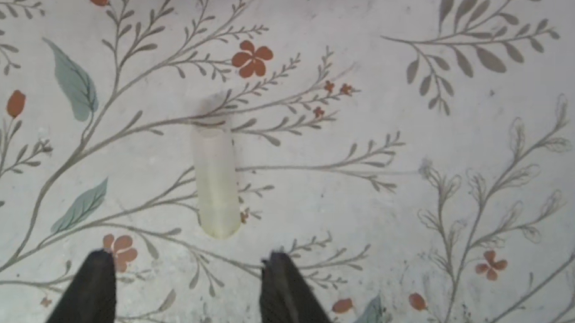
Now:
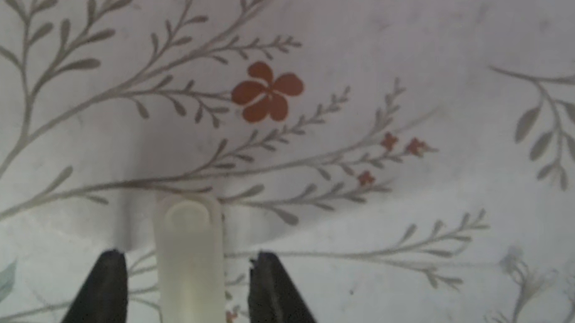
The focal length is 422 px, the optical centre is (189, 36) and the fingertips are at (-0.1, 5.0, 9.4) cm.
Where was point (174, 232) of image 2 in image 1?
[205, 149]
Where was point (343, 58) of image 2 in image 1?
[293, 35]
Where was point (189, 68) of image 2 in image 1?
[207, 46]
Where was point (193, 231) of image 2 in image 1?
[215, 145]
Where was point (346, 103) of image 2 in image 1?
[299, 63]
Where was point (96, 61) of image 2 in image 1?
[155, 45]
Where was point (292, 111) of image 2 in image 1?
[268, 70]
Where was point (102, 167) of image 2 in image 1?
[159, 110]
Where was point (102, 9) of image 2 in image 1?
[158, 15]
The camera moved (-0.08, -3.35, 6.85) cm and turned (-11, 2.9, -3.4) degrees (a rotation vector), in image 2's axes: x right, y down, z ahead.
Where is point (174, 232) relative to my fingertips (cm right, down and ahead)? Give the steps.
Same point in image 1: (205, 149)
Lens distortion: small
Without the rotation = (205, 149) rotated by (11, -2.9, 3.4) degrees = (179, 66)
Disparity in y = 66 - 232 = -166 px
Pixels from centre = 66 - 36 = 30 px
Depth = (focal length × move down - pixels from centre × move ahead) / disparity = (422 × (-3.35) - 30 × 6.85) / (-166) = (-1413.7 - 205.5) / (-166) = -1619.2 / (-166) = 9.8 cm
Right of the camera ≈ -0.3 cm
Down from the camera ≈ 4.3 cm
From the fingertips = (right, down, depth) - fingertips = (-0.3, 4.3, 9.8) - (-0.1, 5.0, 9.4) = (-0.2, -0.7, 0.4) cm
Would the fingertips close on that exact spot? maybe
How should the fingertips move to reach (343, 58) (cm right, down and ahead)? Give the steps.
Same point in image 1: (293, 35)
Lens distortion: small
Without the rotation = (293, 35) rotated by (11, -2.9, 3.4) degrees = (274, -41)
Disparity in y = -41 - 58 = -99 px
Pixels from centre = -41 - 36 = -77 px
Depth = (focal length × move down - pixels from centre × move ahead) / disparity = (422 × (-3.35) - (-77) × 6.85) / (-99) = (-1413.7 - (-527.45)) / (-99) = -886.25 / (-99) = 9.0 cm
Right of the camera = (x - centre x) × depth / focal length = (343 - 189) × 9.0 / 422 = 3.3 cm
Down from the camera = (y - centre y) × depth / focal length = (58 - 36) × 9.0 / 422 = 0.5 cm
From the fingertips = (right, down, depth) - fingertips = (3.3, 0.5, 9.0) - (-0.1, 5.0, 9.4) = (3.4, -4.5, -0.4) cm
Would the fingertips close on that exact spot? no
